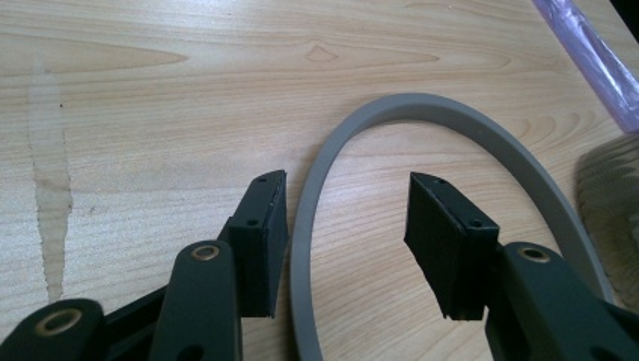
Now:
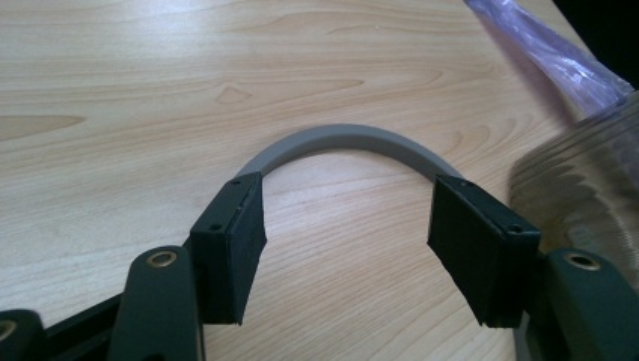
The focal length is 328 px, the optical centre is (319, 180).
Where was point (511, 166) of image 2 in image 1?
[576, 160]
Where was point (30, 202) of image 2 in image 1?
[140, 132]
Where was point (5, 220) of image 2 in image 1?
[119, 146]
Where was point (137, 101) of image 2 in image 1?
[235, 47]
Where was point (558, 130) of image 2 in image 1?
[620, 131]
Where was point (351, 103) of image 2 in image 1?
[429, 77]
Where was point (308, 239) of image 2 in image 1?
[393, 205]
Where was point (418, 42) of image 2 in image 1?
[487, 27]
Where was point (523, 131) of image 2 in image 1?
[586, 128]
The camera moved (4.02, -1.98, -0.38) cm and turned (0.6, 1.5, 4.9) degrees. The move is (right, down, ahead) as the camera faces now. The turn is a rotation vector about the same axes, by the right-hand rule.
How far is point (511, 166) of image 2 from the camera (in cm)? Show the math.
Same point in image 1: (576, 160)
Lens distortion: small
Corrected for the turn = (576, 160) rotated by (-0.6, -1.5, -4.9) degrees = (560, 143)
Disparity in x = 560 - 511 = 49 px
Pixels from centre = 560 - 319 = 241 px
Depth = (focal length * move right - pixels from centre * move ahead) / disparity = (328 * 4.02 - 241 * (-0.38)) / 49 = (1318.56 - (-91.58)) / 49 = 1410.14 / 49 = 28.8 cm
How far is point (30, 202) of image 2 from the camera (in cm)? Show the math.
Same point in image 1: (140, 132)
Lens distortion: small
Corrected for the turn = (140, 132) rotated by (-0.6, -1.5, -4.9) degrees = (126, 151)
Disparity in x = 126 - 30 = 96 px
Pixels from centre = 126 - 319 = -193 px
Depth = (focal length * move right - pixels from centre * move ahead) / disparity = (328 * 4.02 - (-193) * (-0.38)) / 96 = (1318.56 - 73.34) / 96 = 1245.22 / 96 = 13.0 cm
